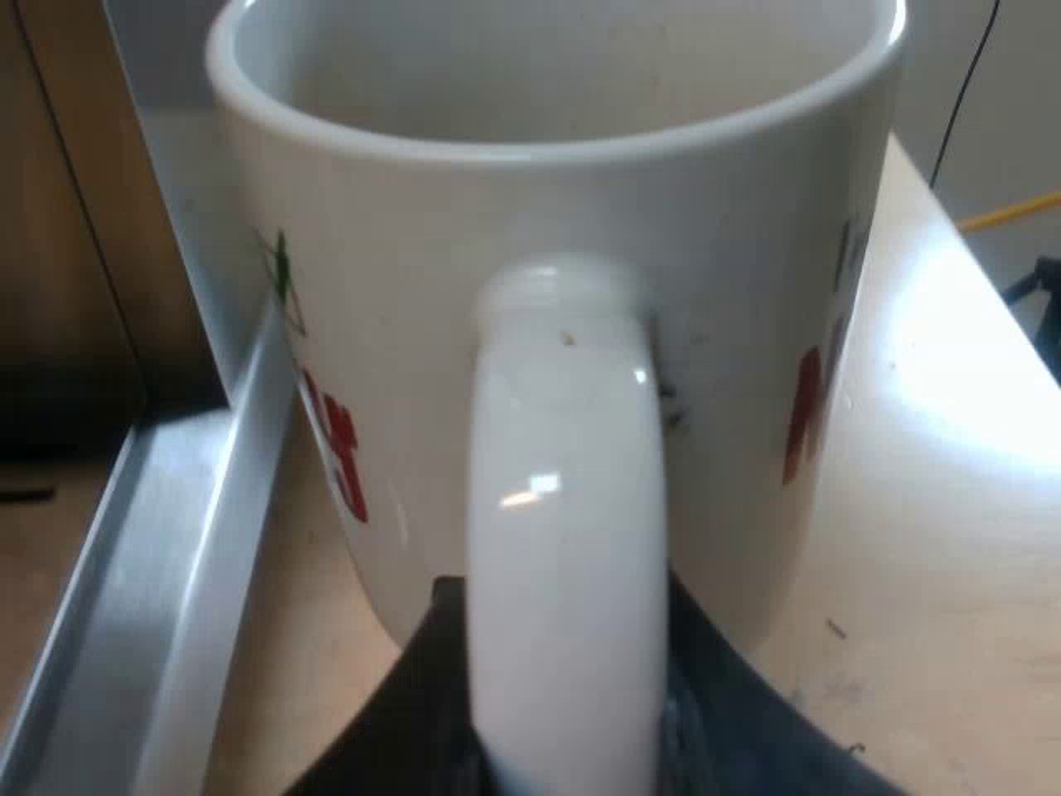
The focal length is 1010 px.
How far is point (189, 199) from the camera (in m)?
0.248
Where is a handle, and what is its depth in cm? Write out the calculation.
Pixel: (564, 531)
Edges: (466, 525), (665, 525)
Size in pixels = 665 - 466 = 199 px
Actual size ~ 1.7 cm
Depth = focal length * actual size / size in pixels = 1010 * 1.7 / 199 = 8.6 cm
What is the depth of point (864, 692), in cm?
26.4
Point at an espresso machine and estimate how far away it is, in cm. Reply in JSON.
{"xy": [164, 548], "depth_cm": 23.3}
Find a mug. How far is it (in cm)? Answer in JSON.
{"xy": [564, 249], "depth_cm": 10.4}
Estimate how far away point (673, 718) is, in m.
0.083
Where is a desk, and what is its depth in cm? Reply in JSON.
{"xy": [947, 498], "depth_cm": 31.6}
